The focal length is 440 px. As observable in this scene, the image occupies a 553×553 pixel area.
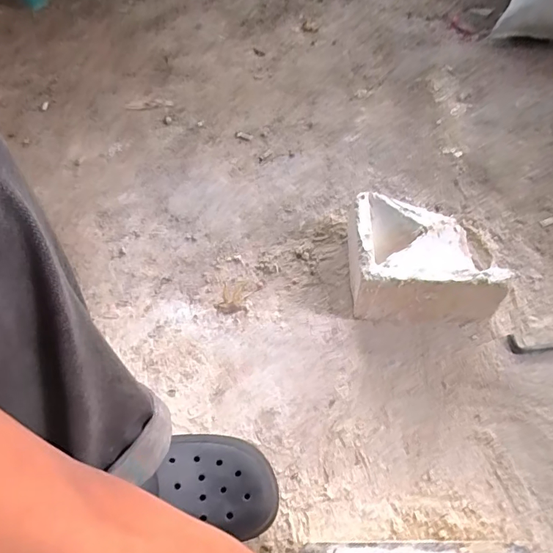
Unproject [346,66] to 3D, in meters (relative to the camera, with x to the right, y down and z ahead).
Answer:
(0.169, -0.506, 1.065)

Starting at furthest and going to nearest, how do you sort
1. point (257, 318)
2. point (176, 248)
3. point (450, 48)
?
point (450, 48)
point (176, 248)
point (257, 318)

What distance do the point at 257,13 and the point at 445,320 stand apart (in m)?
1.033

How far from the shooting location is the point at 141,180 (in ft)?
2.754

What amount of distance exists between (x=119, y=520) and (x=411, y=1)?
1484 millimetres

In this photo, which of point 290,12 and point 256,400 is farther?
point 290,12

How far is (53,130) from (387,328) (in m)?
0.786

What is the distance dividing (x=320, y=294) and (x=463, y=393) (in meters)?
0.242

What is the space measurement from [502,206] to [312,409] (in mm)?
502

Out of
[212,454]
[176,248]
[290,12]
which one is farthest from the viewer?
[290,12]

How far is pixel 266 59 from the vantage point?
108.5 centimetres

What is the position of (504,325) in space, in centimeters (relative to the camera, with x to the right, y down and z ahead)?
(33.4, 7.1, 64.7)

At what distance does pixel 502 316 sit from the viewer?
655mm

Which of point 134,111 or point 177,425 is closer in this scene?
point 177,425

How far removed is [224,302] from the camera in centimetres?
67.7

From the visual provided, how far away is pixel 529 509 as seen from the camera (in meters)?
0.519

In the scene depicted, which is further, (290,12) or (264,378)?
(290,12)

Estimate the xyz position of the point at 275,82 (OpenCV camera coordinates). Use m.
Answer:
(-0.003, -0.452, 1.030)

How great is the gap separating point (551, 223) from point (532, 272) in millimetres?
125

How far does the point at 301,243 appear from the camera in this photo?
29.66 inches

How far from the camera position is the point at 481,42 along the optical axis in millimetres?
1083

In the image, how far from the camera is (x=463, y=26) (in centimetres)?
114.6

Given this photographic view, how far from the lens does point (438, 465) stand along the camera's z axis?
546mm
